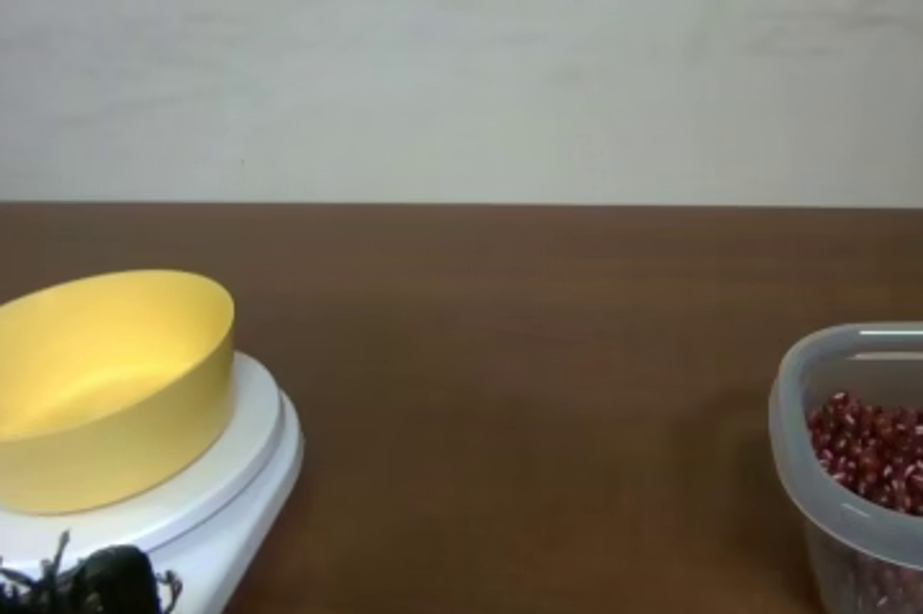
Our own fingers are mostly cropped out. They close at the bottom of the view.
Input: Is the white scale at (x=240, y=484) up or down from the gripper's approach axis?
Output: You'd move down.
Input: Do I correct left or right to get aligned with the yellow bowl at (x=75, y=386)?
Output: Easy: left.
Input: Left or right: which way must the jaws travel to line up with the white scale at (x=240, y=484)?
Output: Pretty sure it's left.
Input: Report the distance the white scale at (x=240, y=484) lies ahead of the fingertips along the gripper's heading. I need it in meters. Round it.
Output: Approx. 0.19 m.
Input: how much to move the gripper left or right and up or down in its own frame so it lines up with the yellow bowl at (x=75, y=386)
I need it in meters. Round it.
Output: Go 0.22 m to the left and 0.12 m down.
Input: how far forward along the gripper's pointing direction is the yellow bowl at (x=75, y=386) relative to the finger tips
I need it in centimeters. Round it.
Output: Around 25 cm to go.
